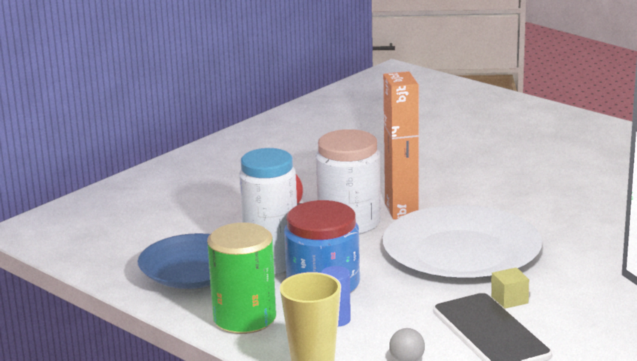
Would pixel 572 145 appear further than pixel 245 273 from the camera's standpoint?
Yes

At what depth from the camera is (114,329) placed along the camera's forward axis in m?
2.13

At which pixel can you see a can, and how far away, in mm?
(242, 277), 1514 mm

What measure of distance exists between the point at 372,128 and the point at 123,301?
24.15 inches

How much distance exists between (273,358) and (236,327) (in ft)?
0.22

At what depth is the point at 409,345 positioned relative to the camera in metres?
1.46

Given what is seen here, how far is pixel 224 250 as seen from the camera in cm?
150.5

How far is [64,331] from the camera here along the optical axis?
204.9cm

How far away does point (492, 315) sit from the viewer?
1.55m

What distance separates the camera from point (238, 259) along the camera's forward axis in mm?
1504

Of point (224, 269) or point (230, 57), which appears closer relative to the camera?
point (224, 269)

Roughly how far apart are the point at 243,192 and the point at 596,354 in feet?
1.51

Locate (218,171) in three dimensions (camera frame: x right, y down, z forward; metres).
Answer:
(-0.145, -0.014, 1.969)

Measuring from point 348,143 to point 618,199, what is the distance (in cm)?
39.2

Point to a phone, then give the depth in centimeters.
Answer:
(490,329), 152.4 centimeters

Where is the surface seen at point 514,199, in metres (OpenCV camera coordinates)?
(0.270, 0.026, 1.850)

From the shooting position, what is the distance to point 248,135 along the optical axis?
6.850 ft

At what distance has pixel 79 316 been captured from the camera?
6.773ft

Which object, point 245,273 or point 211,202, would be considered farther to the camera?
point 211,202
